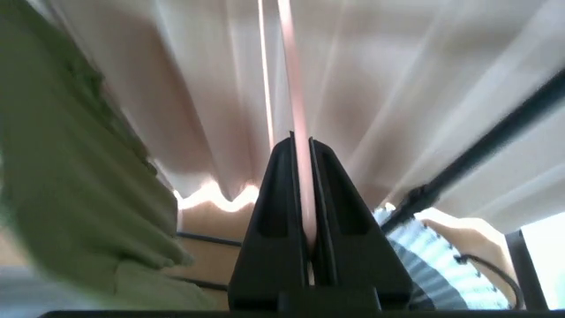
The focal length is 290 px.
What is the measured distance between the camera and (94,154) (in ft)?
1.285

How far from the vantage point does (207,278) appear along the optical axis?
0.973 metres

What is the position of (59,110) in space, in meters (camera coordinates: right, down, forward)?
(-0.269, -0.060, 0.345)

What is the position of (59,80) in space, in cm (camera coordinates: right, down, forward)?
(-28.2, -10.1, 36.1)

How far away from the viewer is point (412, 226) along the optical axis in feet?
2.258

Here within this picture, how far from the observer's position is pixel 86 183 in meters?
0.355

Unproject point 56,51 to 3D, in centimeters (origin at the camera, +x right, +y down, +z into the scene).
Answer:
(-28.9, -14.0, 36.6)

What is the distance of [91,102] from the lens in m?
0.416

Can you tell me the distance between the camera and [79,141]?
14.47 inches

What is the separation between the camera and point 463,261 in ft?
2.025

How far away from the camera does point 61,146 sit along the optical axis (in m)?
0.332

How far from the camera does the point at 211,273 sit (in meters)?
0.980
